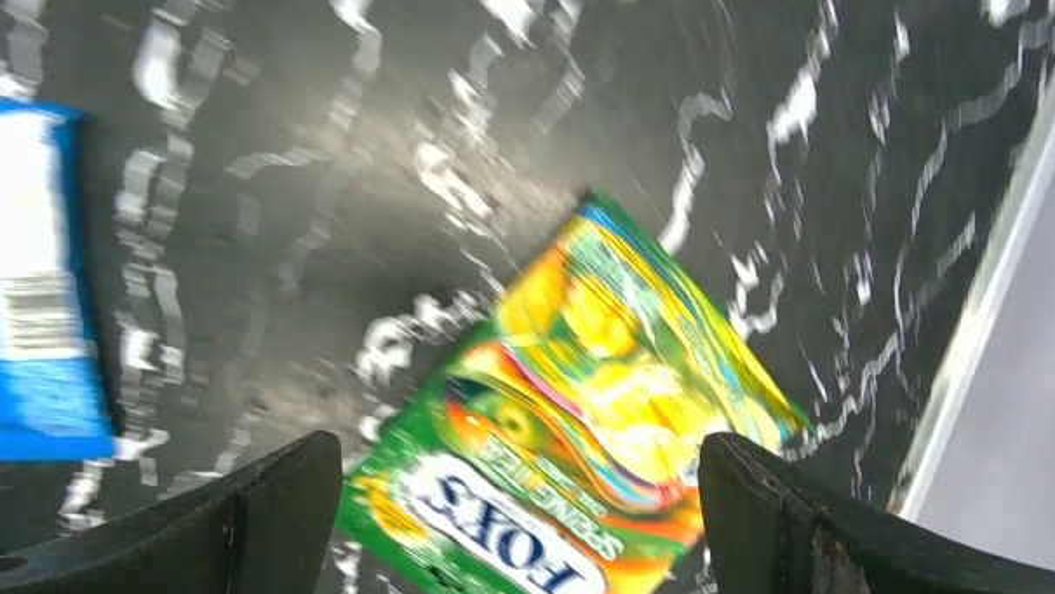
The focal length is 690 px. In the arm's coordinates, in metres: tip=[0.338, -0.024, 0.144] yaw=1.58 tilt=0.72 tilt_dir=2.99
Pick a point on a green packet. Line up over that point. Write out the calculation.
Green packet: at (528, 492)
Where the gripper would land: (486, 361)
Offset right in the image ≈ 0.017 m
Offset up in the image ≈ -0.052 m
Image right, in the arm's axes = (cos(yaw), sin(yaw)) = (cos(1.58), sin(1.58)) = (-0.009, 1.000)
Image up, in the arm's axes = (-sin(yaw), cos(yaw)) = (-1.000, -0.009)
Move = offset right × image right + offset up × image up = 0.017 × (-0.009, 1.000) + (-0.052) × (-1.000, -0.009) = (0.052, 0.017) m
Goal = tip + move = (0.338, -0.024) + (0.052, 0.017) = (0.390, -0.007) m
Length of the move = √(0.052² + 0.017²) = 0.055 m
Lined up before moving (within 0.02 m)? 0.055 ≥ 0.02, so no
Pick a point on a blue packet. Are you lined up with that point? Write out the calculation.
Blue packet: at (56, 420)
Where the gripper would land: (486, 361)
Offset right in the image ≈ -0.154 m
Offset up in the image ≈ -0.020 m
Image right, in the arm's axes = (cos(yaw), sin(yaw)) = (cos(1.58), sin(1.58)) = (-0.009, 1.000)
Image up, in the arm's axes = (-sin(yaw), cos(yaw)) = (-1.000, -0.009)
Move = offset right × image right + offset up × image up = -0.154 × (-0.009, 1.000) + (-0.020) × (-1.000, -0.009) = (0.021, -0.154) m
Goal = tip + move = (0.338, -0.024) + (0.021, -0.154) = (0.359, -0.178) m
Length of the move = √(0.021² + (-0.154)²) = 0.155 m
Lined up (within 0.02 m)? 0.155 ≥ 0.02, so no
